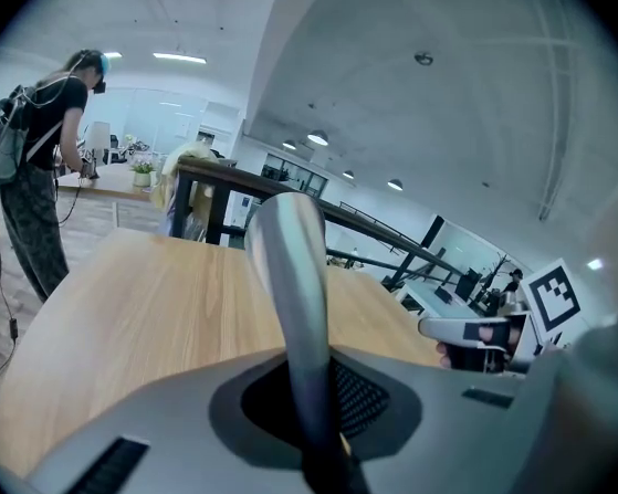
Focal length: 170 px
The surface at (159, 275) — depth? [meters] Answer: approx. 0.316 meters
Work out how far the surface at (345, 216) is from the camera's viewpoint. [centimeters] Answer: approx. 82.2 centimeters
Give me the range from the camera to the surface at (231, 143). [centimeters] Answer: approx. 383.8 centimeters
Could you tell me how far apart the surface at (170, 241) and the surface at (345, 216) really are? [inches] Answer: approx. 29.2 inches
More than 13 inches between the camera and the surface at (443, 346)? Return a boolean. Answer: false
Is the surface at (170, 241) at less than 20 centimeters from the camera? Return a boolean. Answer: false
